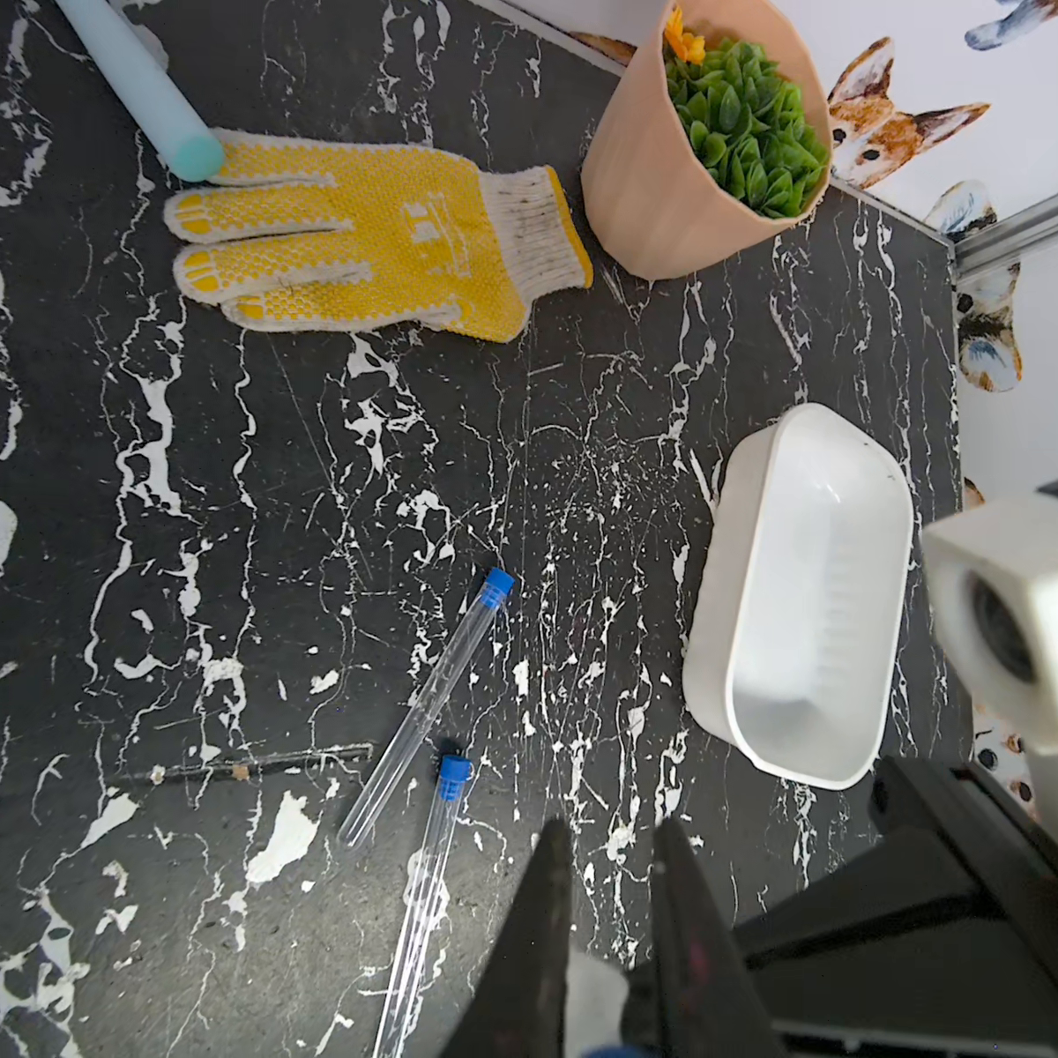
With the light-blue trowel handle as the reference, the potted plant lies to the right in the picture.
For the light-blue trowel handle to get to the yellow glove, it must be dragged across the image to the right.
